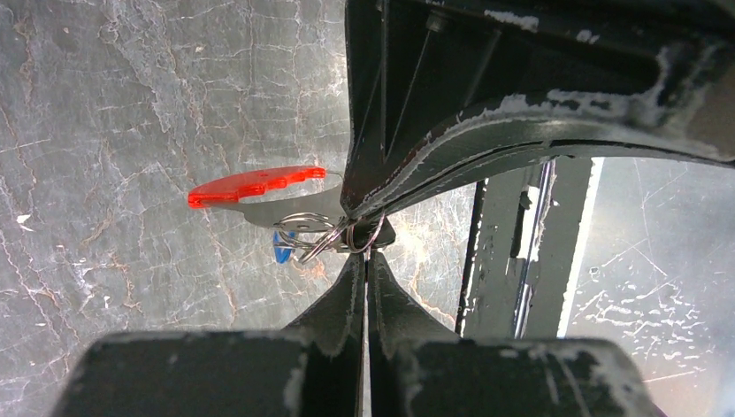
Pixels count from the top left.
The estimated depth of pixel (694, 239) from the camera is 425 millimetres.
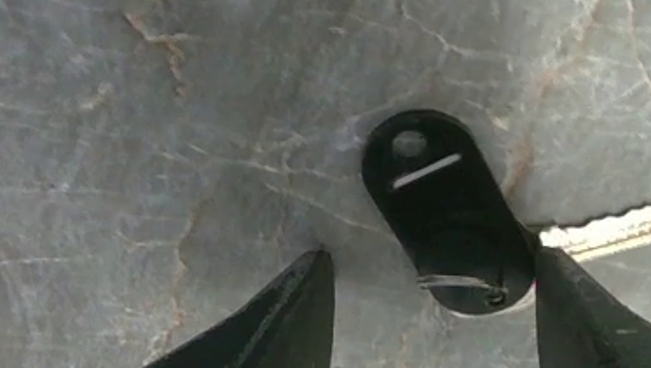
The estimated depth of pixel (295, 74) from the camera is 129 millimetres.
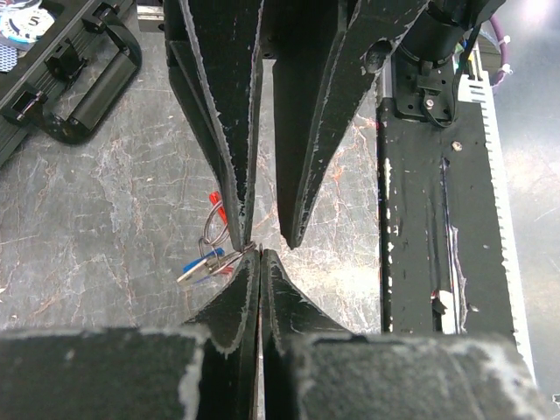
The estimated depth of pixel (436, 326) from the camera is 341 millimetres.
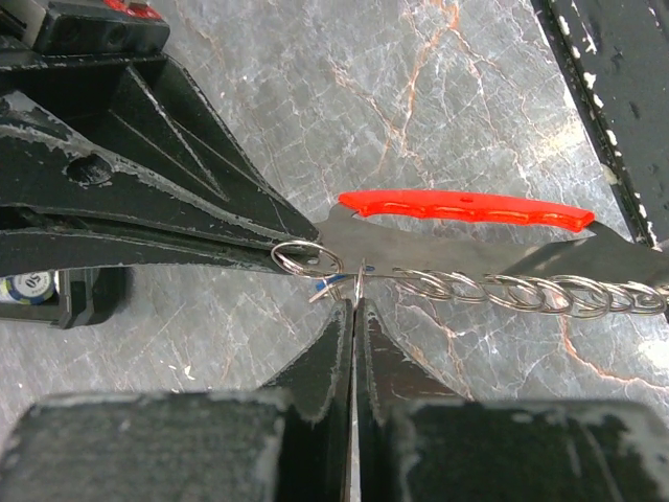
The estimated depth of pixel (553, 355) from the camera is 241 millimetres.
